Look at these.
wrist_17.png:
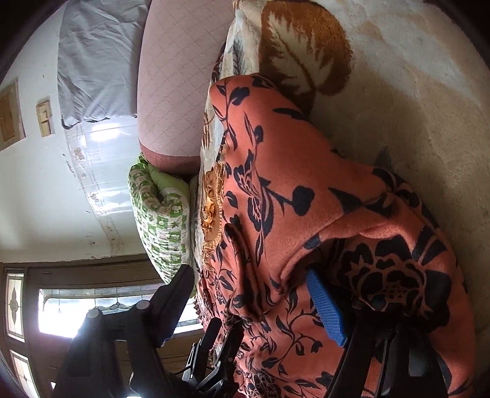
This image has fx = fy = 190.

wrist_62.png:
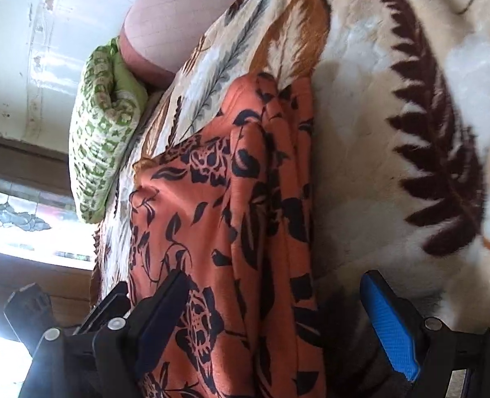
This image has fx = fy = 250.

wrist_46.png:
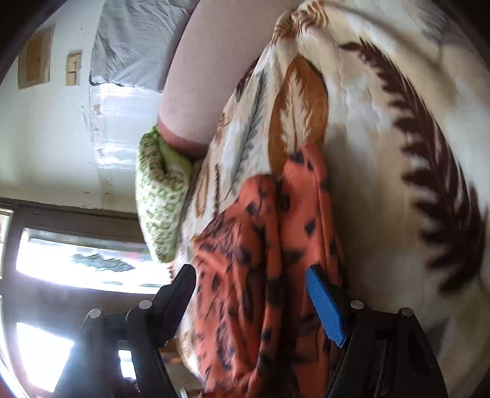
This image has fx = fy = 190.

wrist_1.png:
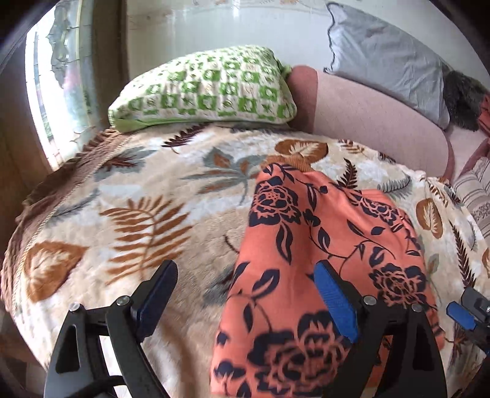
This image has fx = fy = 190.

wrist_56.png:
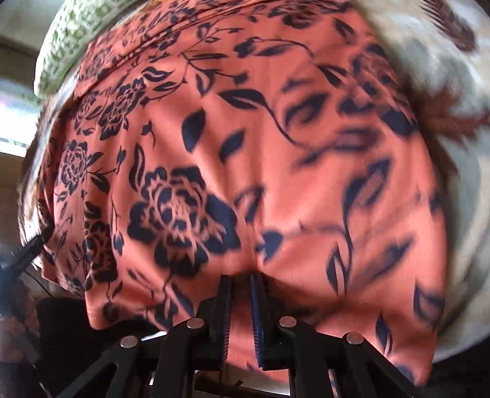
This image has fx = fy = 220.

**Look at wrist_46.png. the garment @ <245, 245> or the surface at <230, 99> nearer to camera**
The garment @ <245, 245>, I think.

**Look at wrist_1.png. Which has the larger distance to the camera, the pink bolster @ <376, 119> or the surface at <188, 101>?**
The pink bolster @ <376, 119> sits farther back.

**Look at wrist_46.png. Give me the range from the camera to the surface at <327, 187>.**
Looks like 13.2 centimetres.

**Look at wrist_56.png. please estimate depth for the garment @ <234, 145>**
Somewhere near 12.4 centimetres.

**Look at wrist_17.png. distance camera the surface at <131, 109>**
Close to 42.0 centimetres.

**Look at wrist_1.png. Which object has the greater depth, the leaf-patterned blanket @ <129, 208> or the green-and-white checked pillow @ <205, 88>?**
Probably the green-and-white checked pillow.

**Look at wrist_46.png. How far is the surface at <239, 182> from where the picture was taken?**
About 31.5 centimetres from the camera.

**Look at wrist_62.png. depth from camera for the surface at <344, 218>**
13.4 centimetres or so.

